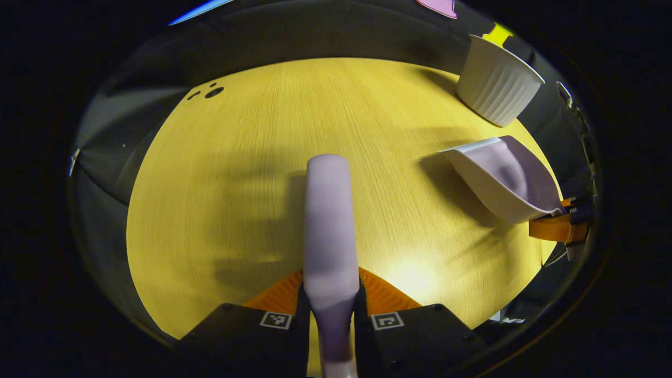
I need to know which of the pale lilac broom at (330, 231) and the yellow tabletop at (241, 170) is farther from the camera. the yellow tabletop
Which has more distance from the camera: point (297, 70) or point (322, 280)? point (297, 70)
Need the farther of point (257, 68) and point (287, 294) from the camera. point (257, 68)
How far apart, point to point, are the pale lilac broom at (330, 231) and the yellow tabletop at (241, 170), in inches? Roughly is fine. 6 inches
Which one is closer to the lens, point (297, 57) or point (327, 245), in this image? point (327, 245)
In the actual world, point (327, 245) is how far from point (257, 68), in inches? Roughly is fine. 21 inches
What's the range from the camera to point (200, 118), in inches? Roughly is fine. 10 inches
